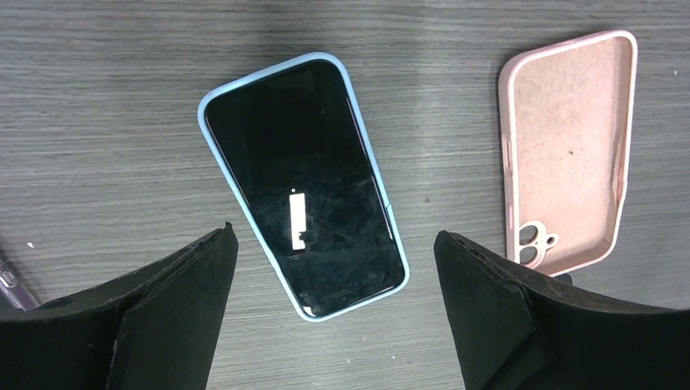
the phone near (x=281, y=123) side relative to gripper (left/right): Left
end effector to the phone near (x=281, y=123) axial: 5.7 cm
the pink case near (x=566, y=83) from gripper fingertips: 15.9 cm
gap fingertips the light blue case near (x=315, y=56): 8.5 cm
